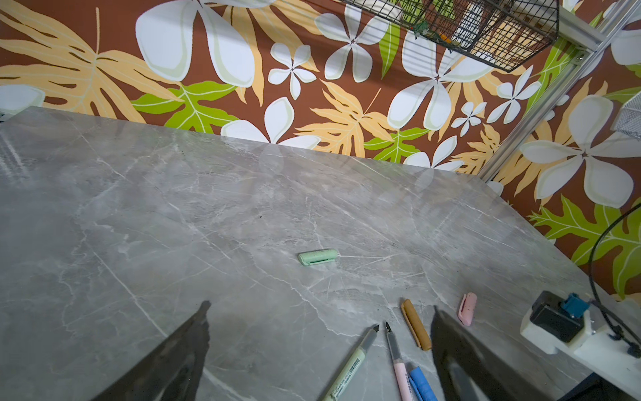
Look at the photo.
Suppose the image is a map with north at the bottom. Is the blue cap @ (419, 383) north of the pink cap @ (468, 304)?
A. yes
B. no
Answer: A.
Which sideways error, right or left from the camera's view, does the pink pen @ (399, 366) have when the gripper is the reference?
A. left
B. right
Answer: B.
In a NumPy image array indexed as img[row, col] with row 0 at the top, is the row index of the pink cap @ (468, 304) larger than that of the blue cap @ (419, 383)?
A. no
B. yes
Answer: A.
